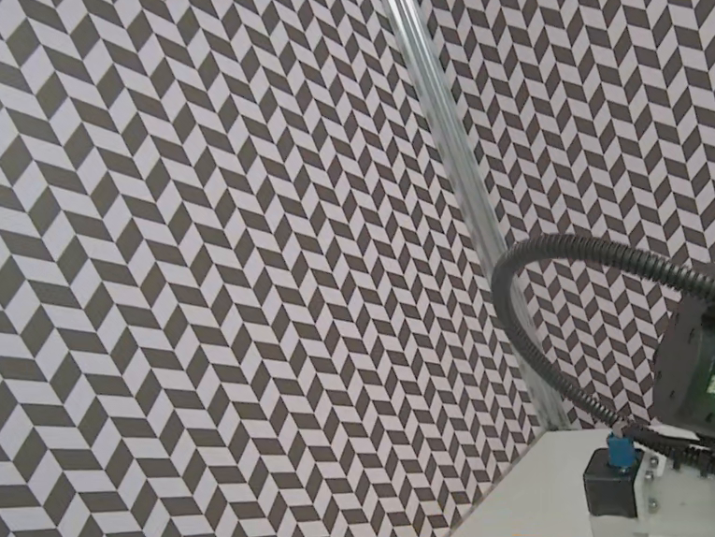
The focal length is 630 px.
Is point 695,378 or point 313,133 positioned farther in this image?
point 313,133

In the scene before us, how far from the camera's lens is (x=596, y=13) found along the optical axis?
69.3cm

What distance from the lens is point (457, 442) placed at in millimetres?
799

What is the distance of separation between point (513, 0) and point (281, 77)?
0.279 meters

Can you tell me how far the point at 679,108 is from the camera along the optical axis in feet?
2.146

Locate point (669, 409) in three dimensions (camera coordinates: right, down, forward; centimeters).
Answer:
(13.4, 5.6, 24.3)

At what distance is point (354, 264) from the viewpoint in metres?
0.757

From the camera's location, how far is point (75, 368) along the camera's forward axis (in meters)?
0.578

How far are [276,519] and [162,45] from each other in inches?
17.20

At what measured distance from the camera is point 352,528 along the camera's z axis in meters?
0.687

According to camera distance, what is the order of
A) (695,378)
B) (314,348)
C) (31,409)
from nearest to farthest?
(695,378), (31,409), (314,348)

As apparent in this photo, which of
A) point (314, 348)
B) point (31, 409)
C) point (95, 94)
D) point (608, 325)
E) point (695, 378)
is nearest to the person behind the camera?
point (695, 378)

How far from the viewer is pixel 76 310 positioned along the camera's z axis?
23.21 inches

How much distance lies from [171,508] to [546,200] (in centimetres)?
55.2

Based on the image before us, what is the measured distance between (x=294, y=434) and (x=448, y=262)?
310 mm

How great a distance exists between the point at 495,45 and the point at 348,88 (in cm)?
18.7

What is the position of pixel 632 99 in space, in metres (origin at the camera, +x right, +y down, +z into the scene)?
(0.313, -0.178, 0.691)

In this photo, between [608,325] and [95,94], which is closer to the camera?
[95,94]

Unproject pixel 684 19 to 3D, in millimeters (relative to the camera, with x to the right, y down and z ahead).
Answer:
(337, -239, 627)

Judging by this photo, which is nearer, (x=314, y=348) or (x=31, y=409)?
(x=31, y=409)

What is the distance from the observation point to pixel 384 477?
0.723m

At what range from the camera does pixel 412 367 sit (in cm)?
77.8

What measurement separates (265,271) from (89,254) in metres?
0.158
